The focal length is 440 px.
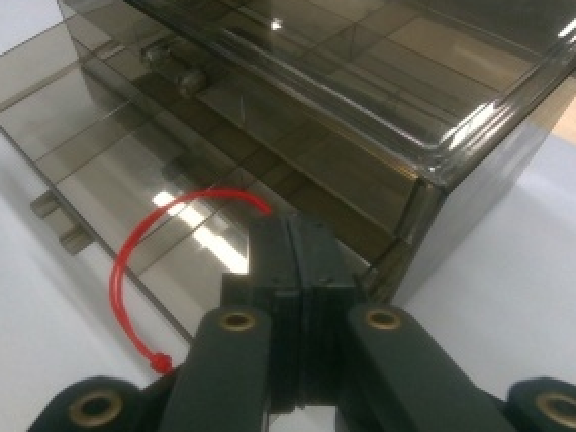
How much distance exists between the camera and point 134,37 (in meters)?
0.194

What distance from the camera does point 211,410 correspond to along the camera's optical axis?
0.052 metres

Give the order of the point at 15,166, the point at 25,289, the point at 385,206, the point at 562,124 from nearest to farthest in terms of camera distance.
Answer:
1. the point at 385,206
2. the point at 25,289
3. the point at 15,166
4. the point at 562,124

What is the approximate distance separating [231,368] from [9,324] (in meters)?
0.191

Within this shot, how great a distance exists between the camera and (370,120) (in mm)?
132

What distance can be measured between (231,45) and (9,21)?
1.026 feet

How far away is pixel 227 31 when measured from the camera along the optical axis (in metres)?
0.161

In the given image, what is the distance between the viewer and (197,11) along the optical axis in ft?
0.561

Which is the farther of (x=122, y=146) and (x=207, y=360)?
(x=122, y=146)

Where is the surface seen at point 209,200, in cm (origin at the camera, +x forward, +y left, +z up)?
(24.6, 4.5, 0.9)

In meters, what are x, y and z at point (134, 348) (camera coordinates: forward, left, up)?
(0.197, 0.071, -0.061)

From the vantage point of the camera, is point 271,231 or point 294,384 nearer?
point 294,384

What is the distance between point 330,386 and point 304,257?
0.083 ft

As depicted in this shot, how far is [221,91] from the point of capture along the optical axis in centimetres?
17.0

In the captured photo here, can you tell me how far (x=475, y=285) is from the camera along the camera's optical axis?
223 millimetres

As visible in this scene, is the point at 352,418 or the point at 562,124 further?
the point at 562,124

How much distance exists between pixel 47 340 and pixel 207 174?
0.393 ft

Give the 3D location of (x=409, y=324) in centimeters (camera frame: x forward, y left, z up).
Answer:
(7.2, -1.9, -1.7)

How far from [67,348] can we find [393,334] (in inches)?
7.01

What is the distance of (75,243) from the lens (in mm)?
169

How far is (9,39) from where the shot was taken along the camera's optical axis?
0.338 metres

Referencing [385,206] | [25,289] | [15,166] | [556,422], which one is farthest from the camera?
[15,166]
